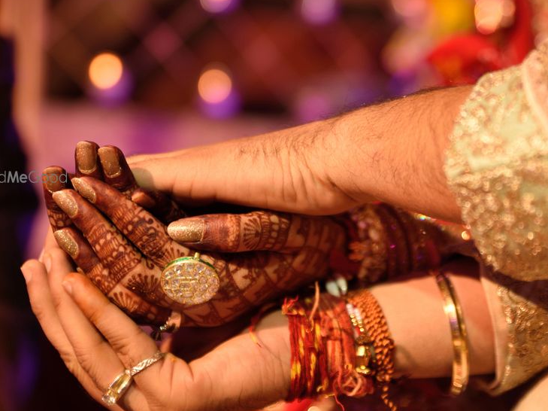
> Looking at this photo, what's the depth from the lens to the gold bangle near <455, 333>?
about 47.1 centimeters
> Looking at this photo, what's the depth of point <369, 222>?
about 48.7 centimeters
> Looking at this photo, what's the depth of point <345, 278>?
about 49.0 centimeters
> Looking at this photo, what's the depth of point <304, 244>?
about 46.1 centimeters
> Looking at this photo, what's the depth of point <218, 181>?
about 44.4 centimeters
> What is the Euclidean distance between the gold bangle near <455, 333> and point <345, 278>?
about 7.2 centimeters
